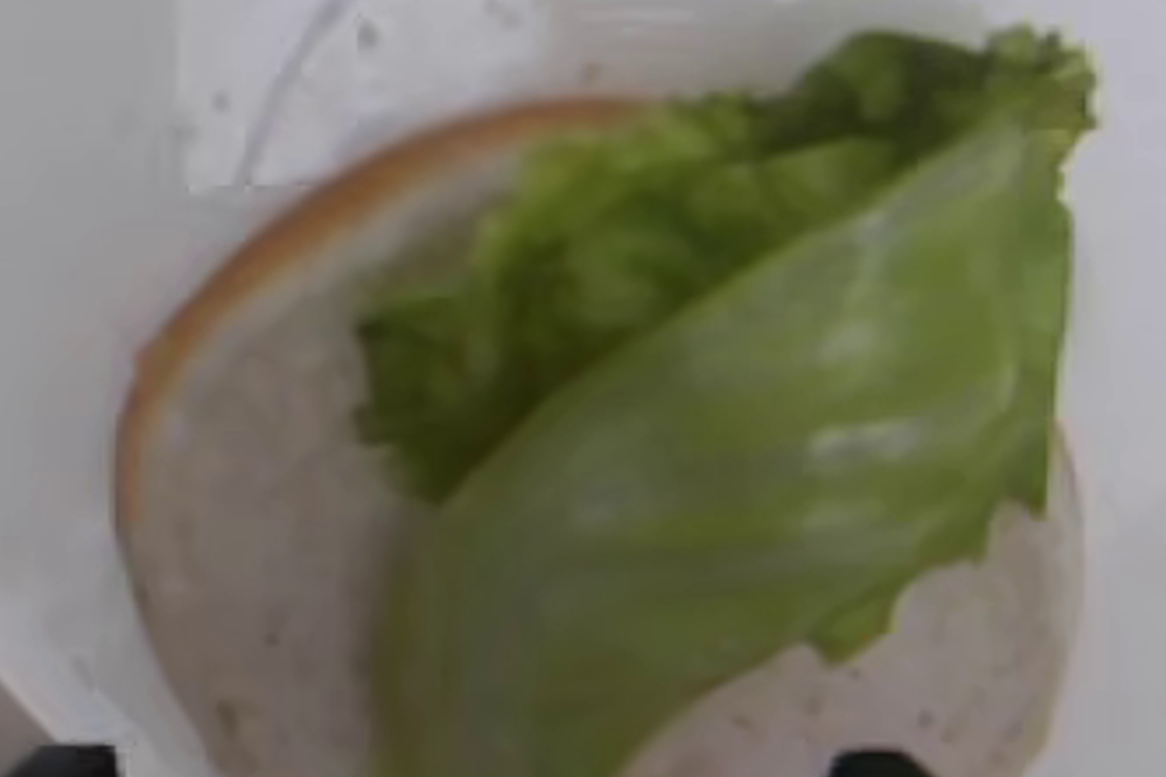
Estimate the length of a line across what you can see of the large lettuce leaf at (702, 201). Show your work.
Real size: about 6.2 cm
Endpoints: (368, 394), (969, 49)
Size in pixels = sqrt((969 - 368)^2 + (394 - 49)^2) = 693 px
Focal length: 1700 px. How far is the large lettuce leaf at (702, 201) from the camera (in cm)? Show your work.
Distance = focal length * real size / size in pixels = 1700 * 6.2 / 693 = 15.2 cm
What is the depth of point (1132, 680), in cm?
18.1
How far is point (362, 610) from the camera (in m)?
0.172
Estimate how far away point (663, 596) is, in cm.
14.6
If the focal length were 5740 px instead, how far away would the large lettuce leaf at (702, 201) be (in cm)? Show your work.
Distance = focal length * real size / size in pixels = 5740 * 6.2 / 693 = 51.4 cm
